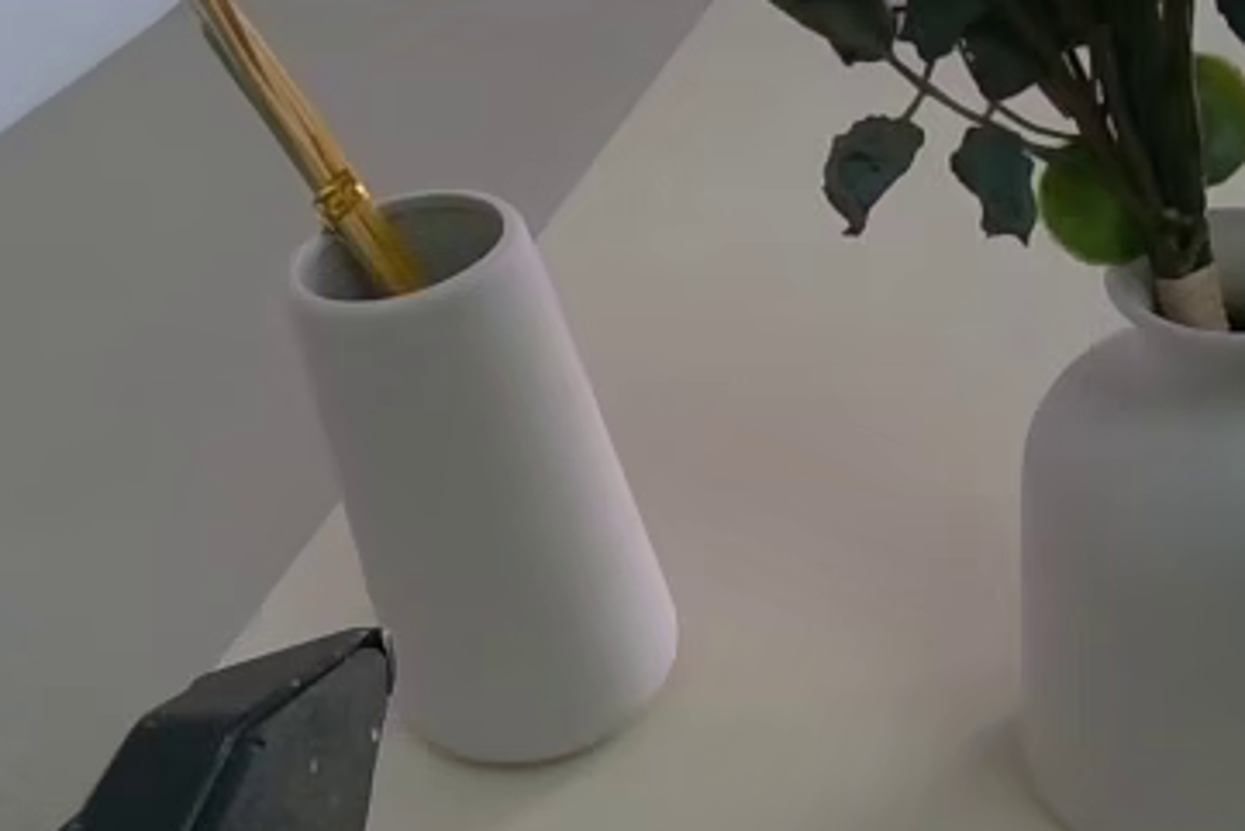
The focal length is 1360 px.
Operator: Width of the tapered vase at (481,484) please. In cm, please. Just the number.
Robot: 7.0
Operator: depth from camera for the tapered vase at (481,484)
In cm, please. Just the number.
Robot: 32.1
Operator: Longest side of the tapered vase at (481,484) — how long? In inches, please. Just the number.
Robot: 6.0
